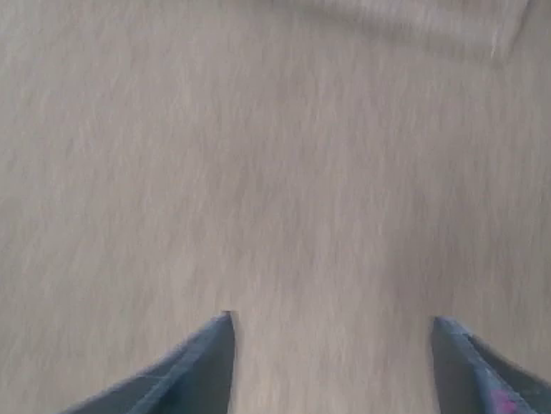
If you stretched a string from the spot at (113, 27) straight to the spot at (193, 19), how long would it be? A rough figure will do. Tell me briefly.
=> Somewhere around 0.04 metres.
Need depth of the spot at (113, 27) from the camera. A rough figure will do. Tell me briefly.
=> Somewhere near 0.29 metres.
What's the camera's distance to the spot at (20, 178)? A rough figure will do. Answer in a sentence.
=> I'd say 0.29 metres.
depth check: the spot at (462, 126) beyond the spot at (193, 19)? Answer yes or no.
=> No
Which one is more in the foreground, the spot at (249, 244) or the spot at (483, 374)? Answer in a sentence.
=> The spot at (483, 374) is the nearer one.
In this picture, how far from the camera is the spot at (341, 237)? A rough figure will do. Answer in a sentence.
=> The depth is 0.25 metres.
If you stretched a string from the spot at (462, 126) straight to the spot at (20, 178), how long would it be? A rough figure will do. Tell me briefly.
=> Just about 0.21 metres.
